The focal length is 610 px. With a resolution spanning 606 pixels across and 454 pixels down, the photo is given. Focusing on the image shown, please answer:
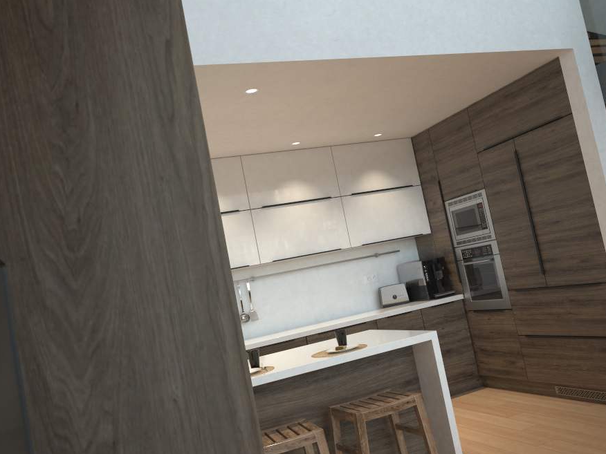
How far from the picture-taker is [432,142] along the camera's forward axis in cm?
558

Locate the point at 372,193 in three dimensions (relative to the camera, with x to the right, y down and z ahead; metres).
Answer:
(0.64, -0.31, 5.66)

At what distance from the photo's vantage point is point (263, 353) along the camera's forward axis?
15.8 feet

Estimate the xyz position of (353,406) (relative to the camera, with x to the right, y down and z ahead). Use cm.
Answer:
(25, 89, 305)

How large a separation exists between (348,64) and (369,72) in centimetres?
26

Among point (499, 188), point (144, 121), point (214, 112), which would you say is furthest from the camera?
point (499, 188)

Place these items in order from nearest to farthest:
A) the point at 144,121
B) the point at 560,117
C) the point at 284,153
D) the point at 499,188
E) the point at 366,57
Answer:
1. the point at 144,121
2. the point at 366,57
3. the point at 560,117
4. the point at 499,188
5. the point at 284,153

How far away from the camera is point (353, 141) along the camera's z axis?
18.3ft

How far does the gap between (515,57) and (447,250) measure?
2.15 m

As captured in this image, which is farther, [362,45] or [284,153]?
[284,153]

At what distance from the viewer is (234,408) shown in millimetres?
555

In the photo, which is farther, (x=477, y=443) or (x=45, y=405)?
(x=477, y=443)

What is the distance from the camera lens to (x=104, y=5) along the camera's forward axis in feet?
1.86

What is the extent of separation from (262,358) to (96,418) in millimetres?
3184

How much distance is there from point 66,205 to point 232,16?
112 inches

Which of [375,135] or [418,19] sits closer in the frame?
[418,19]

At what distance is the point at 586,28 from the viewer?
409 centimetres

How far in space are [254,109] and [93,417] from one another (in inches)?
141

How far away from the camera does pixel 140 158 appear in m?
0.56

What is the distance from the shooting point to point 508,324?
16.4ft

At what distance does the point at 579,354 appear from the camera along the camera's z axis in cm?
433

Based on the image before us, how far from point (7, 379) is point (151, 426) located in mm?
219

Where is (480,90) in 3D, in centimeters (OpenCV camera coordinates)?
(134, -104, 460)
